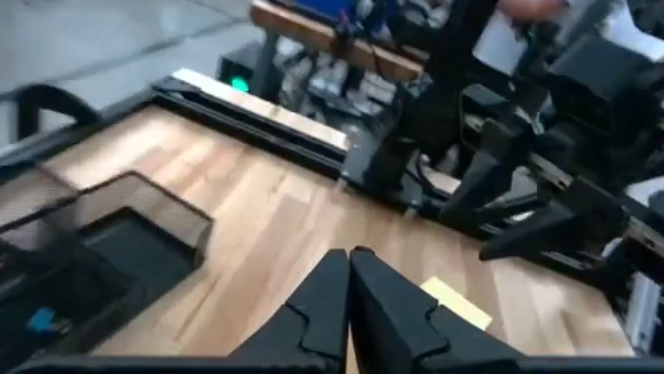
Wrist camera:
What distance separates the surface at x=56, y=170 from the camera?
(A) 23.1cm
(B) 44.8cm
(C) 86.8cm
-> B
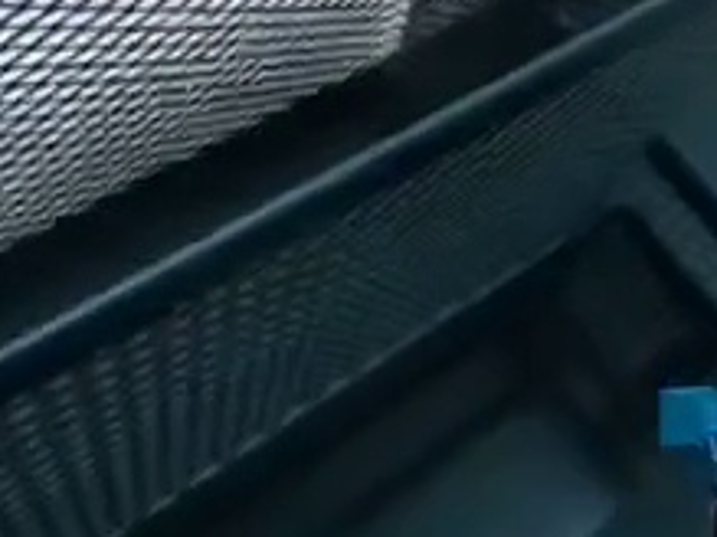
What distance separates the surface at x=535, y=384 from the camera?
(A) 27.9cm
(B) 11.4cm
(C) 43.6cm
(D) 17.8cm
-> D
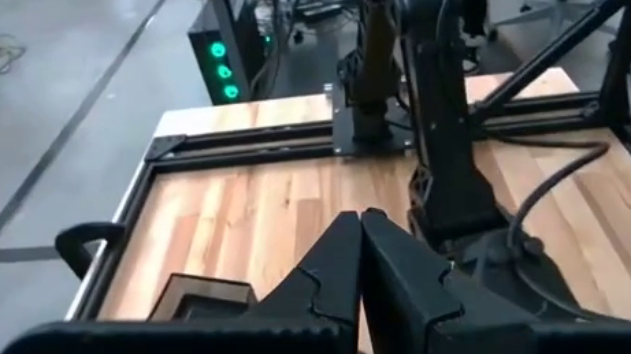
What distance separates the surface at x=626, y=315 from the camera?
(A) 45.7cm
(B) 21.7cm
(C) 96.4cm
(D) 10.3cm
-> A
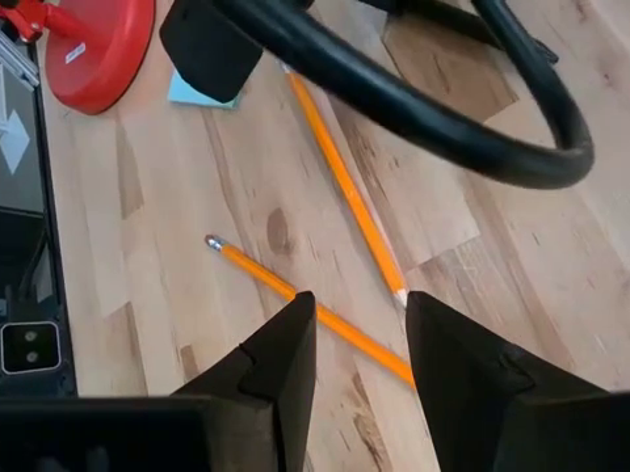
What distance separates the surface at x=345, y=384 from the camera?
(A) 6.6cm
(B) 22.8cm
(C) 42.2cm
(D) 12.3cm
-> B
